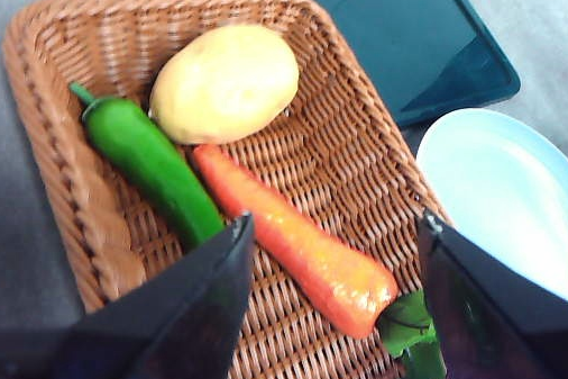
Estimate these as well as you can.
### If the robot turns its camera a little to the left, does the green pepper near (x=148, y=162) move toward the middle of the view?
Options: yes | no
yes

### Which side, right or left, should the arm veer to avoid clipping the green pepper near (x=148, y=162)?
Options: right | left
right

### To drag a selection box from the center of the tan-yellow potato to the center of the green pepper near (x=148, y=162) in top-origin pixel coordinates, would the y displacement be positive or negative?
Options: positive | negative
positive

